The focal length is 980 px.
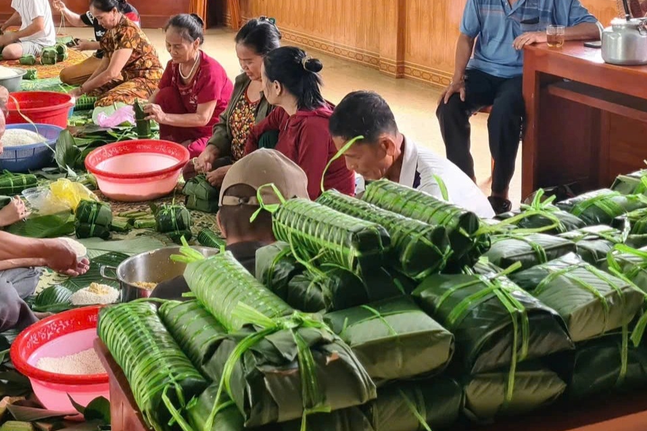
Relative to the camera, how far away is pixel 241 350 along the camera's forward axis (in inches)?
48.6

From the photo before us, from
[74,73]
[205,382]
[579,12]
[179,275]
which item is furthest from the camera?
[74,73]

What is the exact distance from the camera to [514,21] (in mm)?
4635

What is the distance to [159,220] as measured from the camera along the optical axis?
4.29m

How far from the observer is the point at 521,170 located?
505 centimetres

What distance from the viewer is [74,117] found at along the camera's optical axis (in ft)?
21.1

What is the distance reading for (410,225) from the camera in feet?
4.81

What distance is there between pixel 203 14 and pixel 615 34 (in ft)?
27.8

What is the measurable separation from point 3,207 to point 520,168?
116 inches

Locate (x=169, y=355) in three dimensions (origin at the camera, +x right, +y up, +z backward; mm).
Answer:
(-219, -197, -1409)

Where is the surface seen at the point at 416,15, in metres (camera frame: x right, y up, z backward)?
(0.79, 1.69, -8.19)

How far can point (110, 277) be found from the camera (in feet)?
12.6

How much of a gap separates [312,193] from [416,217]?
188 cm

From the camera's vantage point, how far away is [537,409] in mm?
1418

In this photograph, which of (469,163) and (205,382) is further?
(469,163)

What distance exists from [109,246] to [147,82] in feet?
7.73

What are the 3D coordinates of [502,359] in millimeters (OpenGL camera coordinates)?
(239, -191, -1341)

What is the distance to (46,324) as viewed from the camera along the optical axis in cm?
299

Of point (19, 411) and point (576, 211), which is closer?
point (576, 211)

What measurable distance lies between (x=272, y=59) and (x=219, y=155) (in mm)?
1154

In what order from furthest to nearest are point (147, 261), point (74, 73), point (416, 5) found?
point (416, 5) > point (74, 73) > point (147, 261)

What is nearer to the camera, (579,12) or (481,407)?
(481,407)

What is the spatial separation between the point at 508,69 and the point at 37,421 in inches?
113
